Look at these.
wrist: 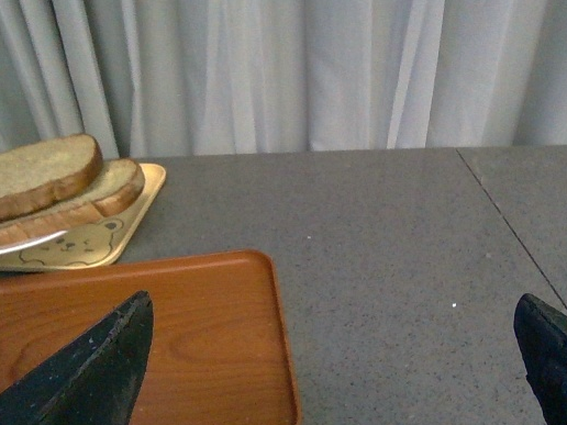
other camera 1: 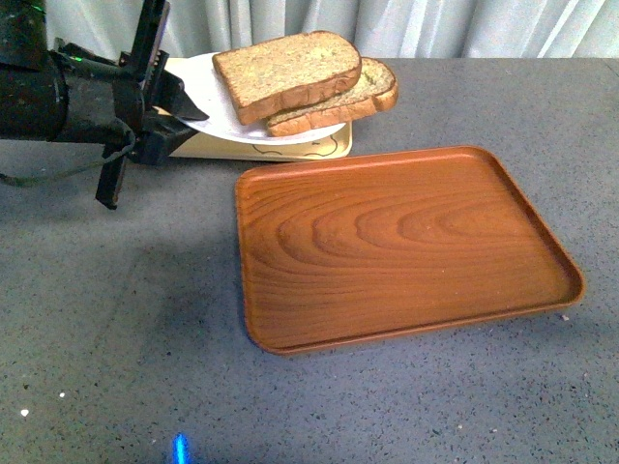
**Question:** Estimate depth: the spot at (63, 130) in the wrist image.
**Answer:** about 663 mm

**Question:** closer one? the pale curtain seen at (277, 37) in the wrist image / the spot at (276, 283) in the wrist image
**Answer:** the spot at (276, 283) in the wrist image

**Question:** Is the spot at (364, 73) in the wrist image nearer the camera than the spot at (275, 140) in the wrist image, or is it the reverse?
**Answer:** the spot at (364, 73) in the wrist image

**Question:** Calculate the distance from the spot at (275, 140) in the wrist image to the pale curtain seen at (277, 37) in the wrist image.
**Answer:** about 155 mm

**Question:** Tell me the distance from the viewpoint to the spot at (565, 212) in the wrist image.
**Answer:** about 535 mm

